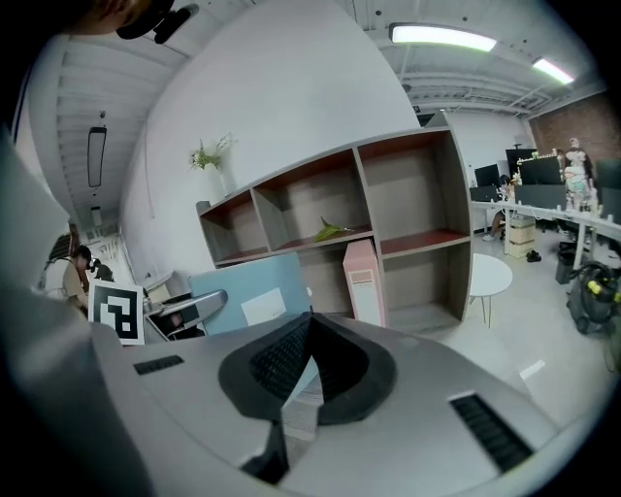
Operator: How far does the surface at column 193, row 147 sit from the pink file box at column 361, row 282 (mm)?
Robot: 1088
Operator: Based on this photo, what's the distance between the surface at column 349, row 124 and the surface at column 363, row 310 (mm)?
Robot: 545
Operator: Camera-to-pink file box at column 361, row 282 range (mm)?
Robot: 251
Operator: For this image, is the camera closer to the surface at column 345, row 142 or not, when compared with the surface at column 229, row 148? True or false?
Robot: true
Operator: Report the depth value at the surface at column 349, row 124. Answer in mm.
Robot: 401
